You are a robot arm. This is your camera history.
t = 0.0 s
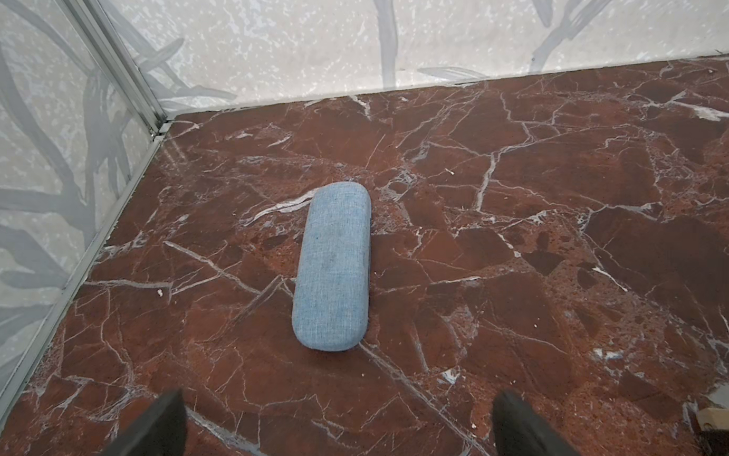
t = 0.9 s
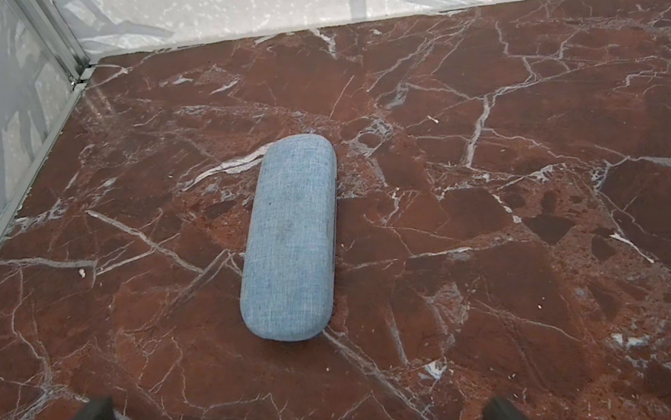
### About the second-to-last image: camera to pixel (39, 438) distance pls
~27.9 cm

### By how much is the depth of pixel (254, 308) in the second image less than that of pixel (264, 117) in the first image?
22.7 cm

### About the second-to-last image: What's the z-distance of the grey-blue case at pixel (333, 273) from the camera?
~29.4 cm

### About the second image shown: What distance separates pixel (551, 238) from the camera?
~30.9 cm

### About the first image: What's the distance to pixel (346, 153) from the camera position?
~43.3 cm

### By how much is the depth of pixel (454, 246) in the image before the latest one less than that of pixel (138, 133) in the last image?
8.3 cm

